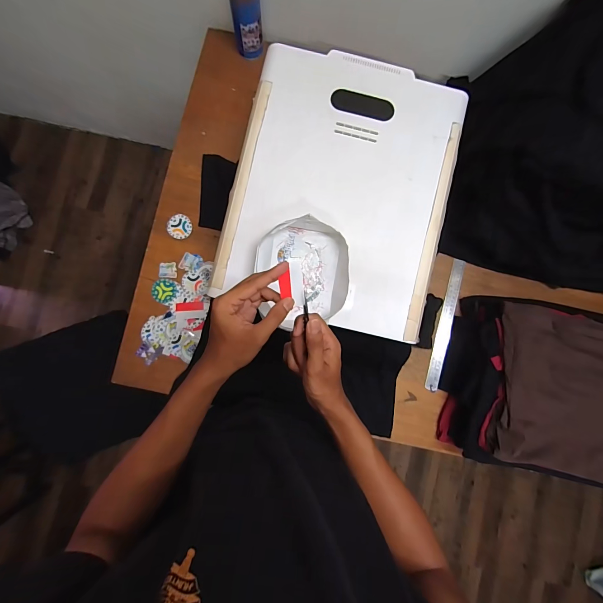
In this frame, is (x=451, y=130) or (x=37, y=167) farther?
(x=37, y=167)

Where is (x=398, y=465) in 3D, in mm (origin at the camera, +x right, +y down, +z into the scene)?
(470, 796, 1474)

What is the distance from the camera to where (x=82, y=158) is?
154.0 centimetres

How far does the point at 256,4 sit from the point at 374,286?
67.7cm

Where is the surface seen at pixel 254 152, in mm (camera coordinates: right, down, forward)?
(-88, -279, 570)

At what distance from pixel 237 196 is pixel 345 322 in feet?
1.008

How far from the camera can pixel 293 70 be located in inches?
22.83

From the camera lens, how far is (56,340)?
1238 millimetres

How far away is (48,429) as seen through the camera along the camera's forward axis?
1276mm

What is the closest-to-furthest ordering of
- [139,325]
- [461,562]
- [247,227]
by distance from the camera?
[247,227] < [139,325] < [461,562]

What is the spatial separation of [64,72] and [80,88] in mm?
75

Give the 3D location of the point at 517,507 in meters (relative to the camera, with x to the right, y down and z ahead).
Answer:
(1.055, 1.009, 1.487)

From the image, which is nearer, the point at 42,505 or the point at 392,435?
the point at 392,435

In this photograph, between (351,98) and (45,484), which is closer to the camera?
(351,98)

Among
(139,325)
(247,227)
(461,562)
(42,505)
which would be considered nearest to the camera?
(247,227)

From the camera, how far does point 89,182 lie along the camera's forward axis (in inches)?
60.19

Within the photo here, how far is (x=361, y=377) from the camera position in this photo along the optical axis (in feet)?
2.350

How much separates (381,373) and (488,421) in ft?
0.745

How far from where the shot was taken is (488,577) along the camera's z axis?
58.18 inches

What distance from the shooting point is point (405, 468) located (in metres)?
1.477

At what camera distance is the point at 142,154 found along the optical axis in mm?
1580

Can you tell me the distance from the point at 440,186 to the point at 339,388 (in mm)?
432

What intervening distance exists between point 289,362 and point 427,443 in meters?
0.501
